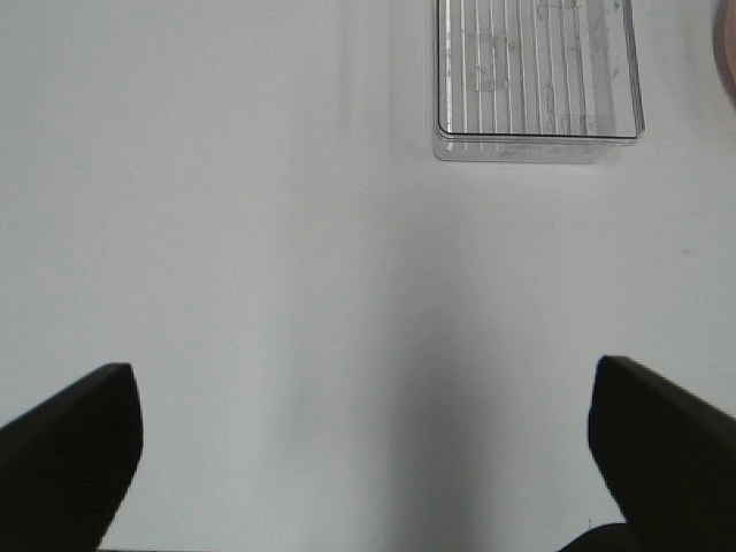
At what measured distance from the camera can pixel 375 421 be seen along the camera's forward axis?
0.36m

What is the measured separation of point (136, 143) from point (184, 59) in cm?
7.3

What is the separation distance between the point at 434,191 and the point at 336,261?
8.6cm

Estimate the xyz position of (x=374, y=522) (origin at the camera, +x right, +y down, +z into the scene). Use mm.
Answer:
(5, 163, 342)

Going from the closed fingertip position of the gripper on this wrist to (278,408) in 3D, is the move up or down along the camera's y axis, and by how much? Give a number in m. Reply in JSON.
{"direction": "down", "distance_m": 0.068}

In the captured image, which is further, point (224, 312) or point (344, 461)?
point (224, 312)

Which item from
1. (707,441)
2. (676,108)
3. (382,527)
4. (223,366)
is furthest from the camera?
(676,108)

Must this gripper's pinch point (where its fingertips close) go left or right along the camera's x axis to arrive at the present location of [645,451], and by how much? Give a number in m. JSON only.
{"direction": "right", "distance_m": 0.050}

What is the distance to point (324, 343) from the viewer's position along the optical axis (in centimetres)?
37.1

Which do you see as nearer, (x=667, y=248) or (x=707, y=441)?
(x=707, y=441)

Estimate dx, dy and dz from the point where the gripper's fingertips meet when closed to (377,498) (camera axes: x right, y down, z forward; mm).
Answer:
(7, 118, 225)

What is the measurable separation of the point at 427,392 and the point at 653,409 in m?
0.27

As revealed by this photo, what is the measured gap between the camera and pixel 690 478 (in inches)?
3.52

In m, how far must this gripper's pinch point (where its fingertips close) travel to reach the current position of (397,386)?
0.25

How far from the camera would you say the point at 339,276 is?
1.256ft

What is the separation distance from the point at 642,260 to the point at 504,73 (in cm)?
16.8

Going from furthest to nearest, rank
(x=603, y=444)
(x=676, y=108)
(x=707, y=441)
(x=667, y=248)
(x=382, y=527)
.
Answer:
1. (x=676, y=108)
2. (x=667, y=248)
3. (x=382, y=527)
4. (x=603, y=444)
5. (x=707, y=441)

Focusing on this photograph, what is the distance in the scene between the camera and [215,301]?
0.38 metres

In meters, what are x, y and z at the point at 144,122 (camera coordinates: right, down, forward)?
(-0.157, -0.091, 0.407)

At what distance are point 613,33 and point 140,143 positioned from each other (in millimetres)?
341

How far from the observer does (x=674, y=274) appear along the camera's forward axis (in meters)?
0.39

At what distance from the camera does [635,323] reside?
381 millimetres

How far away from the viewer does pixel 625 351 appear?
376mm

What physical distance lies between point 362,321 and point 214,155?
15.7cm

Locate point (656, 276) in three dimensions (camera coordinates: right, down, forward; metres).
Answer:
(0.198, 0.017, 0.390)

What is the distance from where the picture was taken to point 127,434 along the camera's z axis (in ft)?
0.37

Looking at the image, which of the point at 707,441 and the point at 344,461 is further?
the point at 344,461
